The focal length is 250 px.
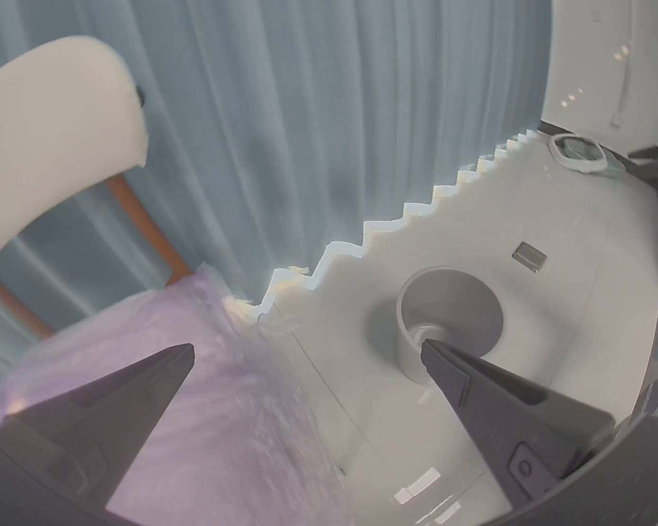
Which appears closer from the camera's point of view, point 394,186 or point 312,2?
point 312,2

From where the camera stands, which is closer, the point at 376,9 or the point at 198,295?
the point at 198,295

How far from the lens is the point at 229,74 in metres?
0.380

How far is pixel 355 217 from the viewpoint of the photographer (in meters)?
0.813

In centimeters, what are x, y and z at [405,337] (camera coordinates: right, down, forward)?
(14.4, 14.0, 45.3)

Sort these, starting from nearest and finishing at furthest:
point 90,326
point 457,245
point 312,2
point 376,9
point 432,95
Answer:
point 90,326 → point 312,2 → point 376,9 → point 432,95 → point 457,245

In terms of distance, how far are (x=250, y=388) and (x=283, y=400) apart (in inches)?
1.30

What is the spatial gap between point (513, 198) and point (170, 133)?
137.0 cm

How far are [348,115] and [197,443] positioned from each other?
26.94 inches

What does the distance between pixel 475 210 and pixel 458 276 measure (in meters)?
0.637

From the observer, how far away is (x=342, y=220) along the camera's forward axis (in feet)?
2.749

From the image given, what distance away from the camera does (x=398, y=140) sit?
2.362 ft

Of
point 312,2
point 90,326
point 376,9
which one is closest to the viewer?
point 90,326

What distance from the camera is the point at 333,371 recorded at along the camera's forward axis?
65.8 cm

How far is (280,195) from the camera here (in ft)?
1.965

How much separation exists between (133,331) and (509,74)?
1.567 meters

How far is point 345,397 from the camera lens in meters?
0.610

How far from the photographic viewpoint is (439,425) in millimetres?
531

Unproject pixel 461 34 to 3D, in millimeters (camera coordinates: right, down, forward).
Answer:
(514, -793, 597)

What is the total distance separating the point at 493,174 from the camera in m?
1.166

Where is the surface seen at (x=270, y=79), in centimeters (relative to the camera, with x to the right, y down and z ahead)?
(-11.0, -35.7, 38.9)

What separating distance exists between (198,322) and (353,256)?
0.717 metres

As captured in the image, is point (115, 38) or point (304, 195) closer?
point (115, 38)
